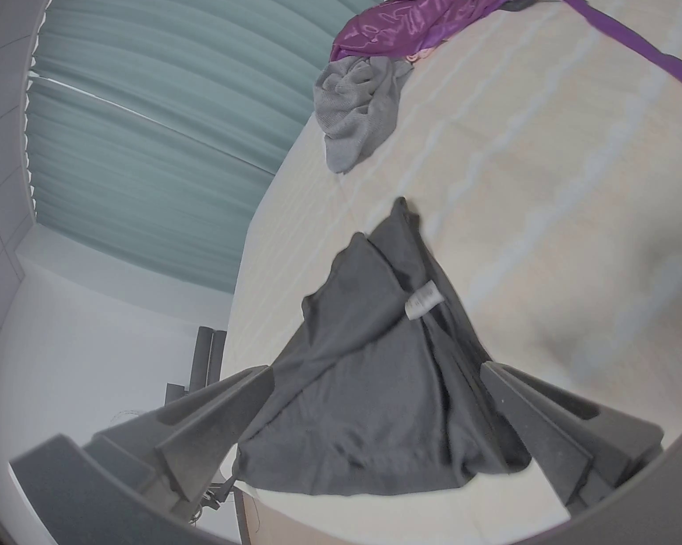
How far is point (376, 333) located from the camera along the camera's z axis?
0.205 m

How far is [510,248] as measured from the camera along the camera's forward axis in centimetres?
12.4

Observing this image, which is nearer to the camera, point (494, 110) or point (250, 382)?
point (250, 382)

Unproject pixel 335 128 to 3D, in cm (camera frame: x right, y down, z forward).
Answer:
(-1.4, -22.2, 31.6)

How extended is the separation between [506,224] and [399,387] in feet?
0.483

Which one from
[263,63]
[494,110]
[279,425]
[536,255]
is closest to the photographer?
[536,255]

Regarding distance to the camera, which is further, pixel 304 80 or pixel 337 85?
pixel 304 80

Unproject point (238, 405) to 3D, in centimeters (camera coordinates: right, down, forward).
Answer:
(-3.7, 4.7, 7.2)

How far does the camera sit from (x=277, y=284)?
51.5cm

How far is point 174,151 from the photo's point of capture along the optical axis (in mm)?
1336

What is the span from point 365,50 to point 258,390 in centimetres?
47.7

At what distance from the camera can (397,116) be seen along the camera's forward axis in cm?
29.2

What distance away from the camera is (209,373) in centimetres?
197.6

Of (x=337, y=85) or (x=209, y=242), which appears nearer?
(x=337, y=85)

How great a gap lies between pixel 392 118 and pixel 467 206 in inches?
8.57

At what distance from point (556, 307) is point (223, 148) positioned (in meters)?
1.845

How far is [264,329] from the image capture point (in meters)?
0.514

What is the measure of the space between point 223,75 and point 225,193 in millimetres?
873

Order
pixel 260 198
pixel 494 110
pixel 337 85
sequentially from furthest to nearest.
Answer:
pixel 260 198 > pixel 337 85 > pixel 494 110

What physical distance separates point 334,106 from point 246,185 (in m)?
1.577

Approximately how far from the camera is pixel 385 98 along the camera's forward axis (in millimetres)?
295

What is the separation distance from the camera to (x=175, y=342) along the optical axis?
203.3cm

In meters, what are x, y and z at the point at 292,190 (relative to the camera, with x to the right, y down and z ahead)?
(-0.161, -0.265, 0.715)
